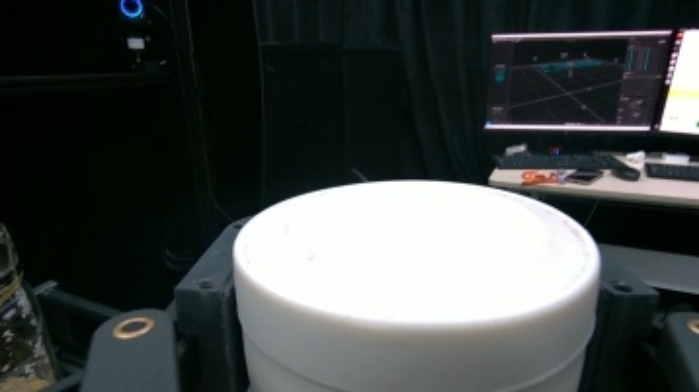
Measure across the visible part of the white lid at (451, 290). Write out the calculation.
True size ≈ 5.4 cm
Edge pixels: (237, 290), (594, 290)
Size in pixels = 594 − 237 = 357 px
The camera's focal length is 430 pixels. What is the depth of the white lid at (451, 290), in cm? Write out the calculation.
Distance from the camera = focal length × true size / size in pixels = 430 × 5.4 / 357 = 6.5 cm
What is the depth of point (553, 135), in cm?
162.4
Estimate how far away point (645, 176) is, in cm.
134.7
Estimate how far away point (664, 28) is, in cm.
146.9
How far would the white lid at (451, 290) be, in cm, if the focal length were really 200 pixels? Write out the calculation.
Distance from the camera = focal length × true size / size in pixels = 200 × 5.4 / 357 = 3.0 cm
